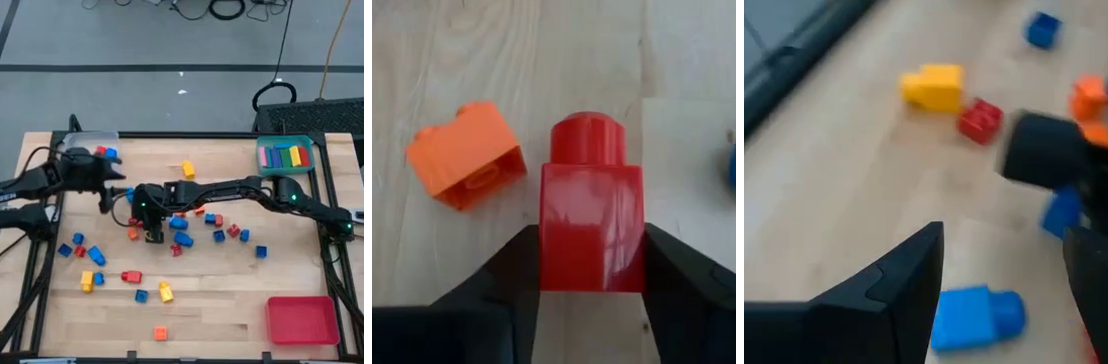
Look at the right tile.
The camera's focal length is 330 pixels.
What distance separates the spot at pixel (883, 95) from the blue brick at pixel (977, 315)?
About 23.6 centimetres apart.
Could you check if the blue brick at pixel (977, 315) is closer to the camera than 43 centimetres? Reply YES or NO.
YES
How far away does the spot at pixel (1028, 212) sit from the point where this was shot?
Depth: 25.2 centimetres.
How far is the spot at pixel (979, 340) from where the picture was taken?
I'd estimate 18.5 centimetres.
What's the z-distance of the spot at pixel (764, 282) from the camera?
About 24.1 centimetres from the camera.
